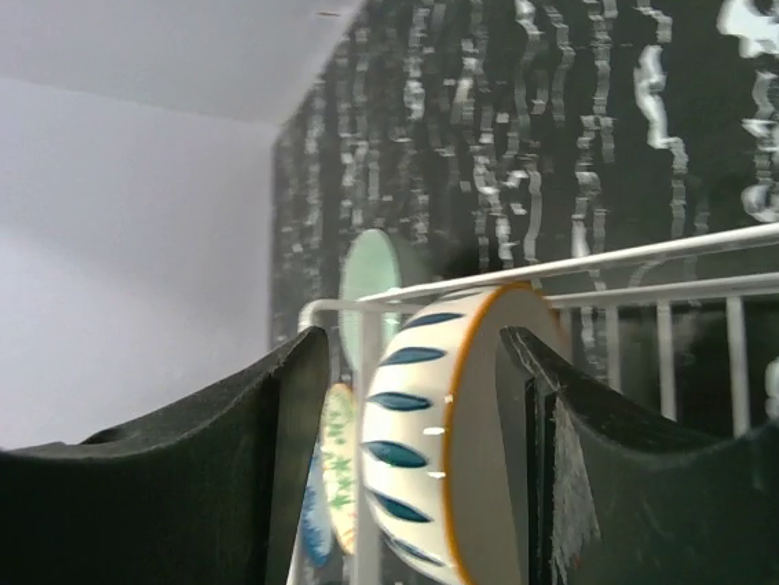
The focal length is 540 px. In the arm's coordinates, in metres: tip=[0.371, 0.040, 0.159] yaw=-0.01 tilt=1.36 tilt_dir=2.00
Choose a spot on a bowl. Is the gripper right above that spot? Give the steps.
Bowl: at (428, 463)
Going straight down, the gripper lands at: (734, 349)
Error right in the image ≈ -0.013 m
Error up in the image ≈ -0.036 m
Image right, in the arm's axes = (cos(yaw), sin(yaw)) = (cos(-0.01), sin(-0.01)) = (1.000, -0.010)
Image up, in the arm's axes = (-sin(yaw), cos(yaw)) = (0.010, 1.000)
Move = error right × image right + error up × image up = -0.013 × (1.000, -0.010) + (-0.036) × (0.010, 1.000) = (-0.013, -0.036) m
New position = tip + move = (0.371, 0.040) + (-0.013, -0.036) = (0.358, 0.004) m
Distance to move = √((-0.013)² + (-0.036)²) = 0.038 m
Lined up (within 0.02 m)? 0.038 ≥ 0.02, so no
